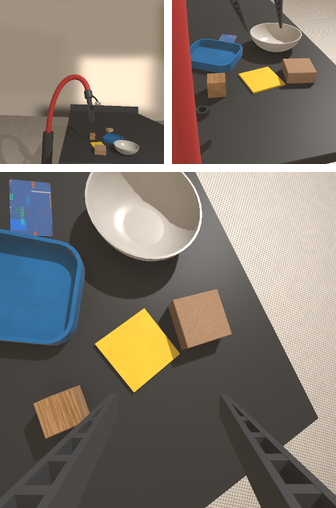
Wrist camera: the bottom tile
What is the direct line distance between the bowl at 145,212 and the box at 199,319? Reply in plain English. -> It's about 20.1 cm.
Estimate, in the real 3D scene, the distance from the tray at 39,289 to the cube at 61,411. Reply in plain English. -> Somewhere around 17.0 cm.
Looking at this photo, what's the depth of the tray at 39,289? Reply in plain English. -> It's about 26.4 cm away.
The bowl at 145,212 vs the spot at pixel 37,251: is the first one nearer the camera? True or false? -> false
